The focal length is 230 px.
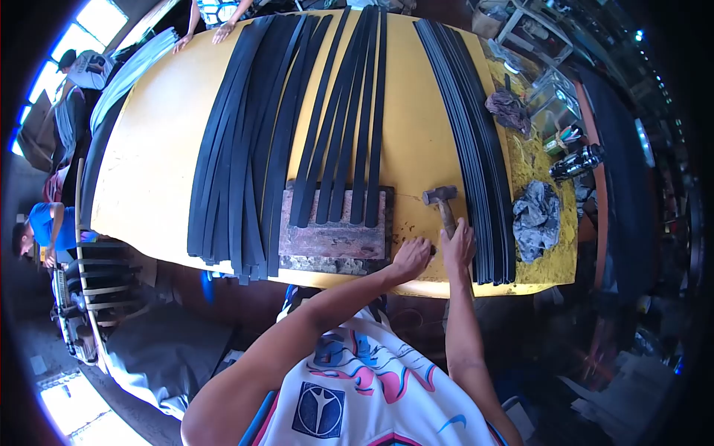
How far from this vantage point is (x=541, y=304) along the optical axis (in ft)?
4.035

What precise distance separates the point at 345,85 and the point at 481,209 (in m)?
0.587

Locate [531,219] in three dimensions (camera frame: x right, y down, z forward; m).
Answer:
(0.564, -0.054, 0.560)

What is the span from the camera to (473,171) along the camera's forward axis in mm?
609

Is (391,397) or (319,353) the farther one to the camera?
(319,353)

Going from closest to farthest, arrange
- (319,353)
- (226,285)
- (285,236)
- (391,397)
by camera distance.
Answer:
1. (391,397)
2. (319,353)
3. (285,236)
4. (226,285)

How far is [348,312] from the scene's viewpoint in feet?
1.385

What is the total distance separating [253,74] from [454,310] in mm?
960

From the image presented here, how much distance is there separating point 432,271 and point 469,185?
0.286 m

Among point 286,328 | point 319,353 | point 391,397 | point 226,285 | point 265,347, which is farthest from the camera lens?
point 226,285

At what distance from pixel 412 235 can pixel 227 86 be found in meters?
0.845

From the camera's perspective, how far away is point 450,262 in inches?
20.02

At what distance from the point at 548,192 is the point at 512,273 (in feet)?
1.037

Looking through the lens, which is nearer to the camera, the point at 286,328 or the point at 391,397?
the point at 391,397

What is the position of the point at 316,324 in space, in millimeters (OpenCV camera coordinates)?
(-61, 146, 354)

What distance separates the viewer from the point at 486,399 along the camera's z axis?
0.236 meters

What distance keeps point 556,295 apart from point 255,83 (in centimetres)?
217.1

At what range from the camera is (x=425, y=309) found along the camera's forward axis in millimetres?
1385

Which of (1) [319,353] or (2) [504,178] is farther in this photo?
(2) [504,178]

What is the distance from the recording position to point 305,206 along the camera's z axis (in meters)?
0.592

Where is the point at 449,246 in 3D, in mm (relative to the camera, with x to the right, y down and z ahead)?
(238, 26, 531)

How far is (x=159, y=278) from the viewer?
131.7cm

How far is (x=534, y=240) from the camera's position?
565 millimetres
